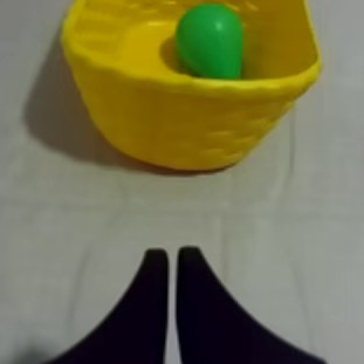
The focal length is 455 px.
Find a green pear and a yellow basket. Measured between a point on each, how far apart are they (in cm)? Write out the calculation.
Green pear: pixel (209, 41), depth ~ 40.3 cm
Yellow basket: pixel (172, 120), depth ~ 31.7 cm
Difference in the image plane ~ 8.9 cm
Depth difference = 40.3 - 31.7 = 8.6 cm
Distance = sqrt(difference in the image plane**2 + depth difference**2) = sqrt(8.9**2 + 8.6**2) = 12.4 cm
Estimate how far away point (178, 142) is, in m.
0.34
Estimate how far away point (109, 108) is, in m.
0.33
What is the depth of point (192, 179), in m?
0.38
